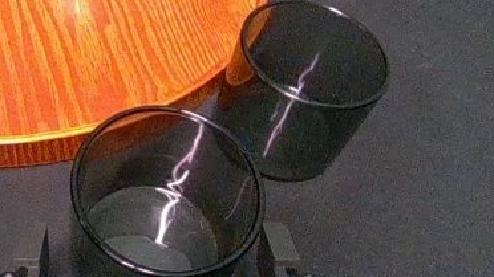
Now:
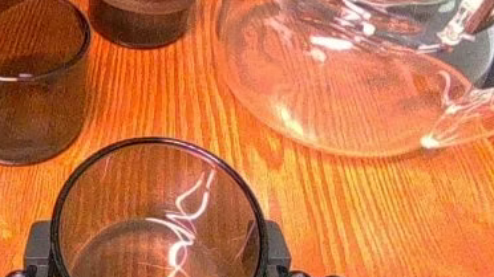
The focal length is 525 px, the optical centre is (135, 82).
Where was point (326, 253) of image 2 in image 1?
out of view
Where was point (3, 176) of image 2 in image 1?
out of view
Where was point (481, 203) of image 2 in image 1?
out of view
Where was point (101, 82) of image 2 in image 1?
out of view
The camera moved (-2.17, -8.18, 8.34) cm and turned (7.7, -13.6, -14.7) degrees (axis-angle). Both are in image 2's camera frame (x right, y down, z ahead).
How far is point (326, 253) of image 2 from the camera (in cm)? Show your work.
Same point in image 1: out of view, so can't triangulate
Estimated depth ≈ 23.6 cm
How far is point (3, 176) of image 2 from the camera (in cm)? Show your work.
Same point in image 1: out of view, so can't triangulate
Estimated depth ≈ 24.8 cm
